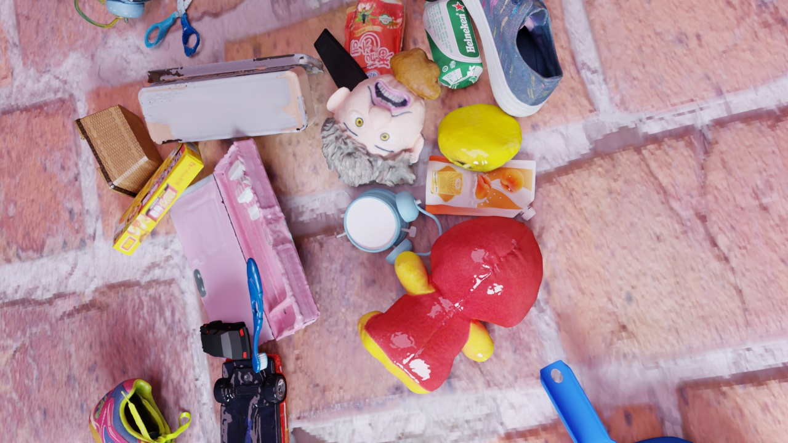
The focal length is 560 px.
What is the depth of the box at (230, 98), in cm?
69.2
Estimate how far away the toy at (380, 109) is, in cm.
62.7
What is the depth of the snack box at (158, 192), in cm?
72.0
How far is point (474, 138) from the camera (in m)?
0.61
